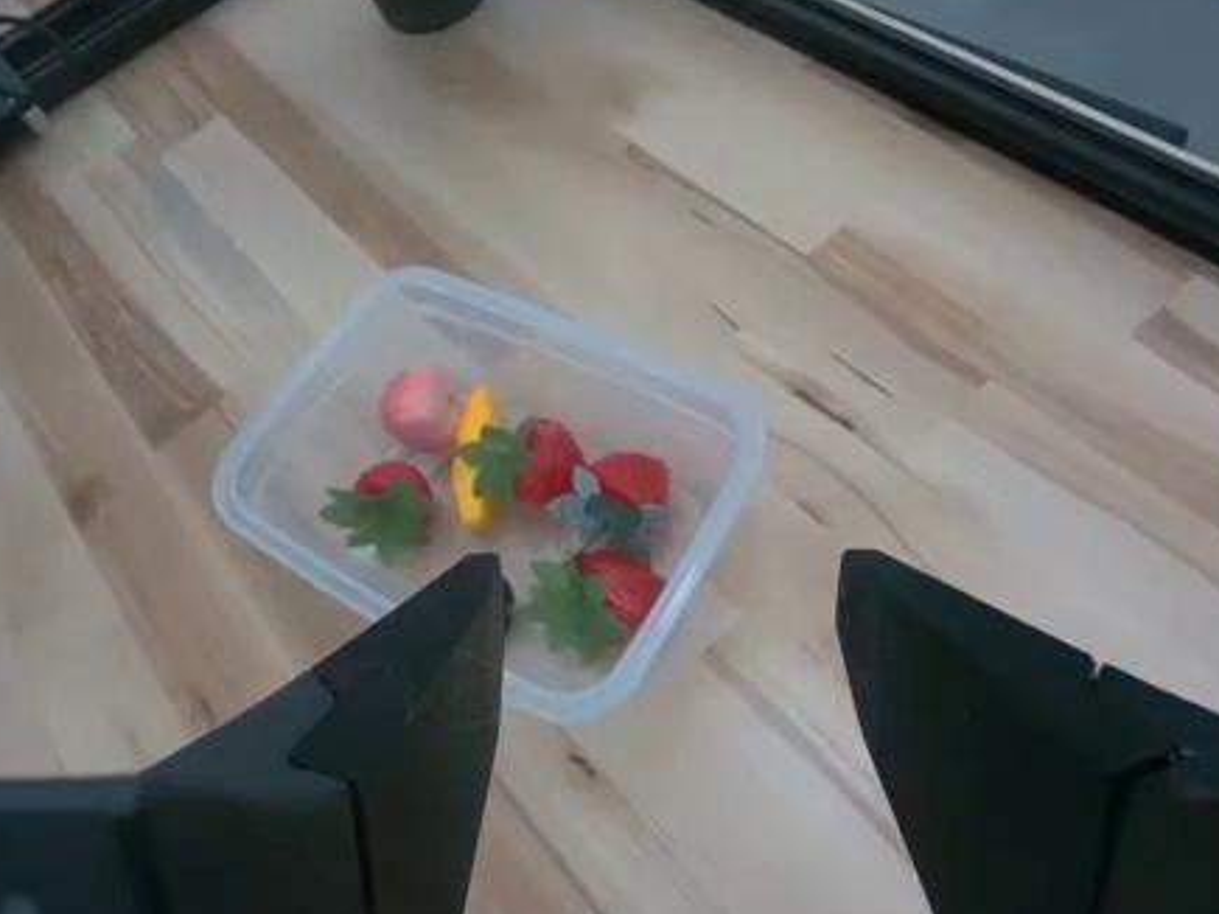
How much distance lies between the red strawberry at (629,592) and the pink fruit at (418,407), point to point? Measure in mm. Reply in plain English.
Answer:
Taking depth into account, the red strawberry at (629,592) and the pink fruit at (418,407) are 112 millimeters apart.
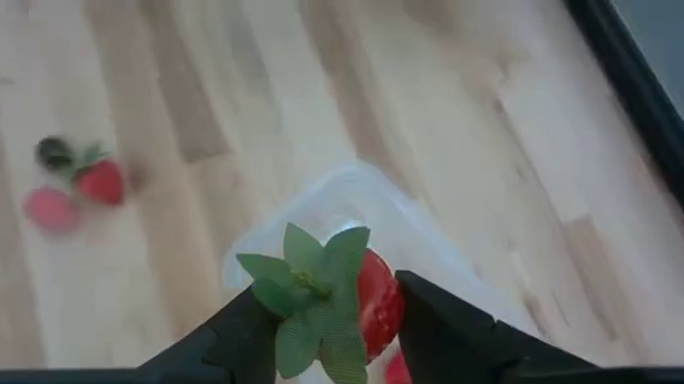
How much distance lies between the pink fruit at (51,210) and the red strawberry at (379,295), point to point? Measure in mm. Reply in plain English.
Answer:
Taking depth into account, the pink fruit at (51,210) and the red strawberry at (379,295) are 293 millimeters apart.
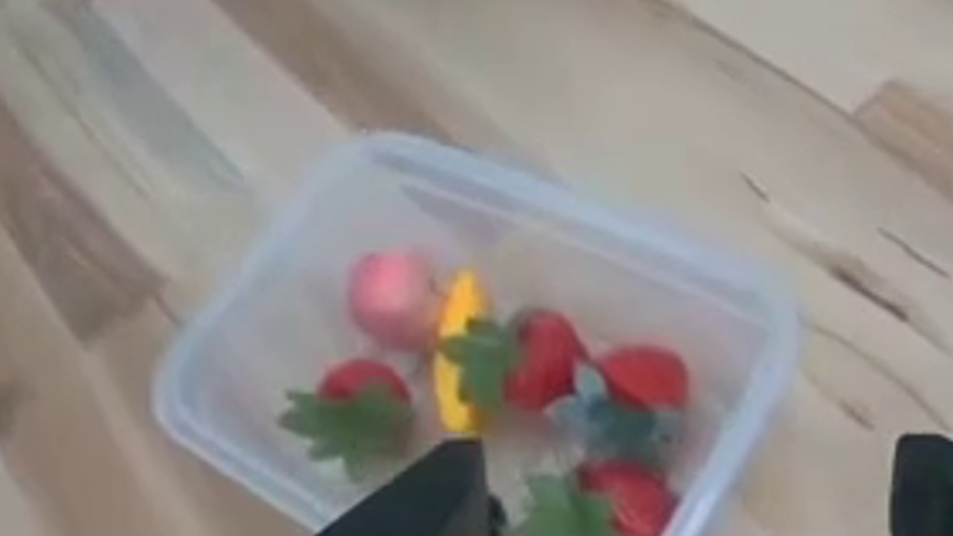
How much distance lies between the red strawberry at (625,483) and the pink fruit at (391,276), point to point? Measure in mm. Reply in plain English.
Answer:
Taking depth into account, the red strawberry at (625,483) and the pink fruit at (391,276) are 110 millimeters apart.
